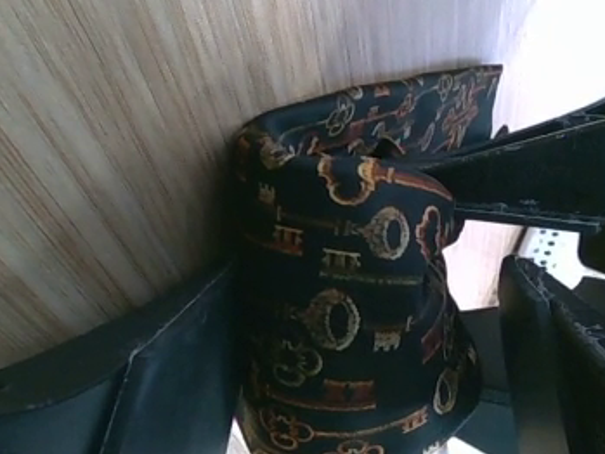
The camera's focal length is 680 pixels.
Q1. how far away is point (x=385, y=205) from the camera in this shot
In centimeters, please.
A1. ~12.3 cm.

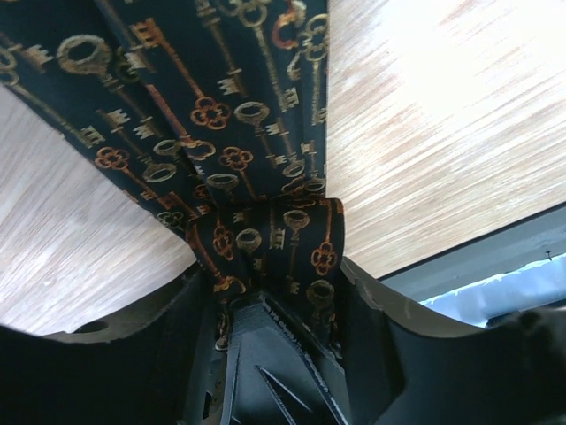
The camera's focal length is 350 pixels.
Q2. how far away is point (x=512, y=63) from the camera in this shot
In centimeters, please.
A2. ~10.4 cm.

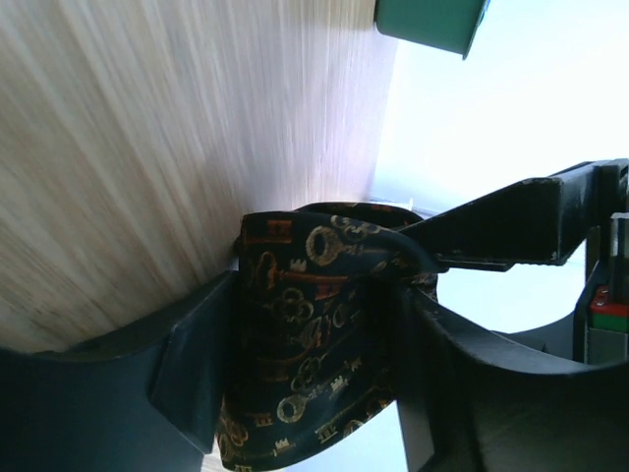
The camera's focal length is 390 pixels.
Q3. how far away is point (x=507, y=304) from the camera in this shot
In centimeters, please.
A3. ~84.7 cm.

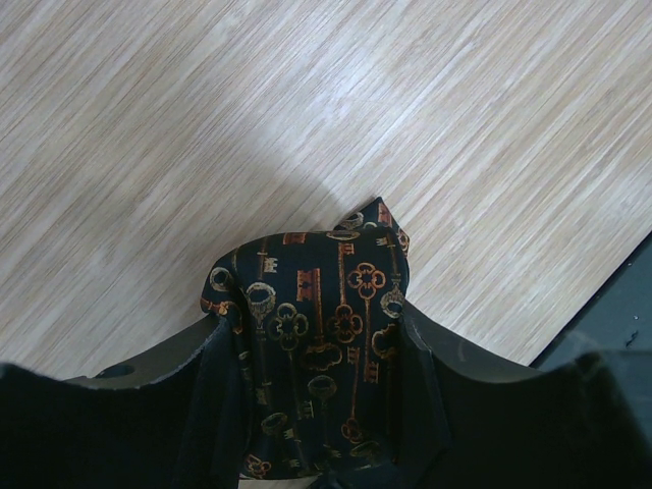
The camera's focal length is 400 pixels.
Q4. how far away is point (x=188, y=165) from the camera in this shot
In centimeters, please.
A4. ~15.1 cm.

